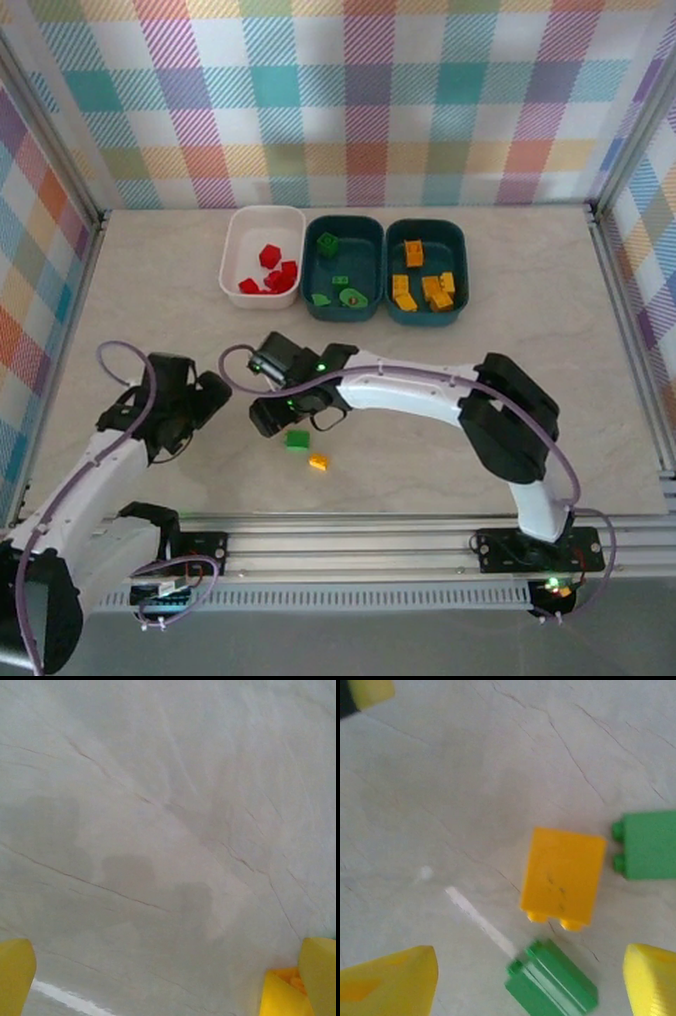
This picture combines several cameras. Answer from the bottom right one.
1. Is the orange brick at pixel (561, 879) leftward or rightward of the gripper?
right
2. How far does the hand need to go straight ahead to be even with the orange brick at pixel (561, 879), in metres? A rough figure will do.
0.04
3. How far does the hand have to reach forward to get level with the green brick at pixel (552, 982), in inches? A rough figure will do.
1
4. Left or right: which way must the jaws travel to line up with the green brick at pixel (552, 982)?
right
